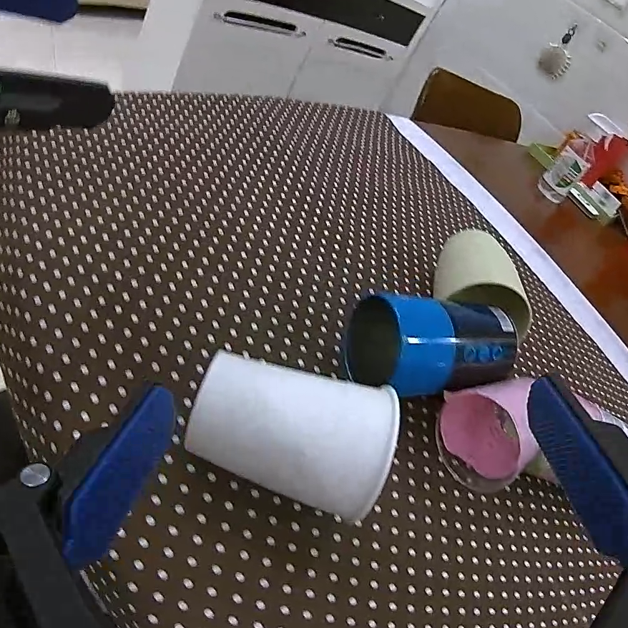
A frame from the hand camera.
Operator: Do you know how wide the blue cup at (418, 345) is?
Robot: 61 millimeters
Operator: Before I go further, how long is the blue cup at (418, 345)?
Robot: 120 millimeters
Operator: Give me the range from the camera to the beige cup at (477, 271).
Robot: 328 millimeters
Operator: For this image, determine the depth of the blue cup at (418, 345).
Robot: 251 millimeters
